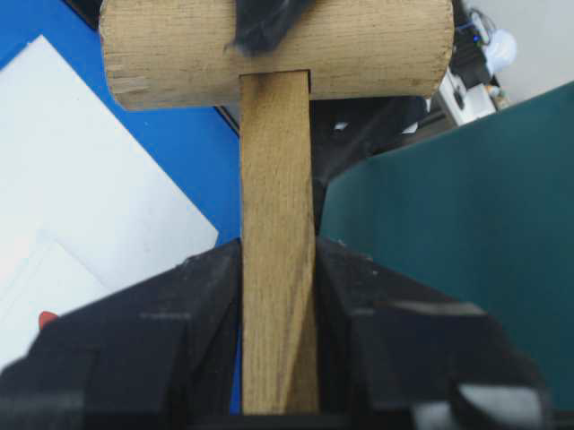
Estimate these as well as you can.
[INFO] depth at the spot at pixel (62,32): 474mm
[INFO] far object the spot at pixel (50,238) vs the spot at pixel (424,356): the spot at pixel (50,238)
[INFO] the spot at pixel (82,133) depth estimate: 446mm
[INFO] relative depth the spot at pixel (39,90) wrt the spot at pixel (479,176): -177mm
